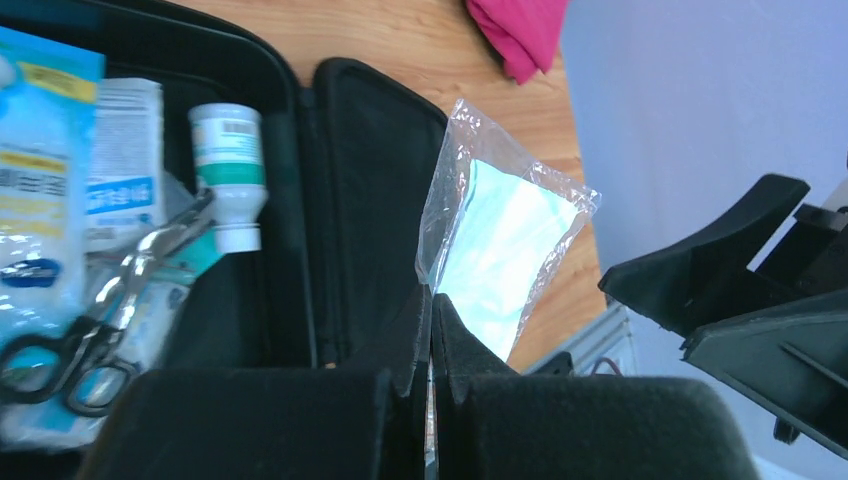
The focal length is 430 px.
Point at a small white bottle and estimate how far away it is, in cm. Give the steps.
Position in the image: (225, 122)
Opposite edges: (223, 103), (237, 251)
Span in pixels = √((237 - 223)² + (251 - 103)²) = 149 px
Actual span ≈ 9.9 cm
Depth = focal length × actual span / span in pixels = 430 × 9.9 / 149 = 28.6 cm
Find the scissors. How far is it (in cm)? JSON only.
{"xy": [83, 350], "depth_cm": 23.0}
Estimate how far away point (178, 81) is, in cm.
30.4
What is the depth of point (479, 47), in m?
0.544
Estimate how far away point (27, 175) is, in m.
0.218
